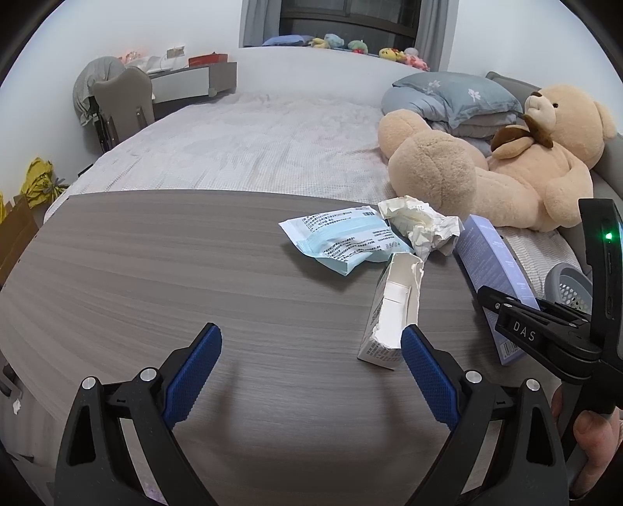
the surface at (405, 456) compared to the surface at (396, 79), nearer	The surface at (405, 456)
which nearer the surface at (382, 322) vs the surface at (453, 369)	The surface at (453, 369)
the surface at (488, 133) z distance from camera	80.8 cm
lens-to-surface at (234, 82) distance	127.0 cm
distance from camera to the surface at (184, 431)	10.4 cm
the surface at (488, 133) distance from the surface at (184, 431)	139.1 cm
